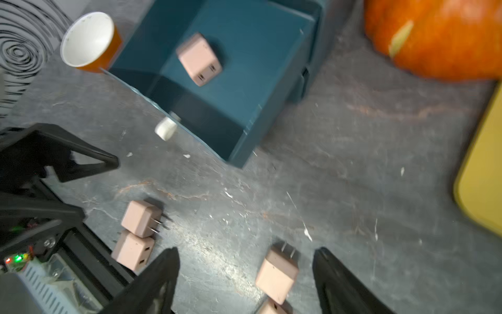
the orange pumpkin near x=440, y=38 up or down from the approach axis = Up
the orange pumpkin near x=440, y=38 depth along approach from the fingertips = 157 millimetres
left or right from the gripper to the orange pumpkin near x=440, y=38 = Right
